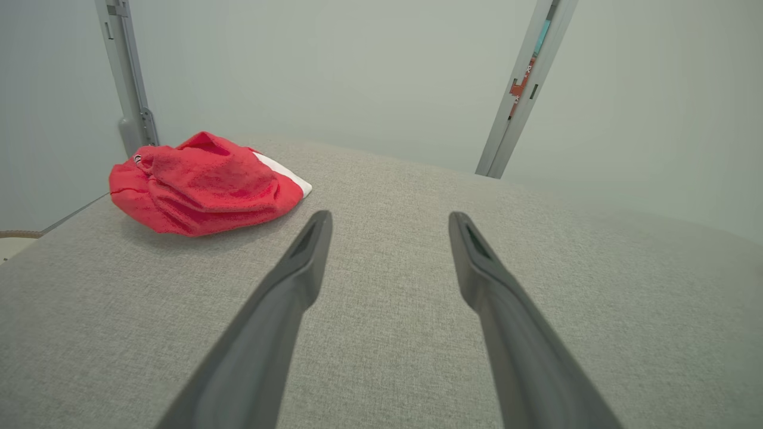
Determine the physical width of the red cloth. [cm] 8.8 centimetres
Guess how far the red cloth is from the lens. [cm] 22.3 centimetres
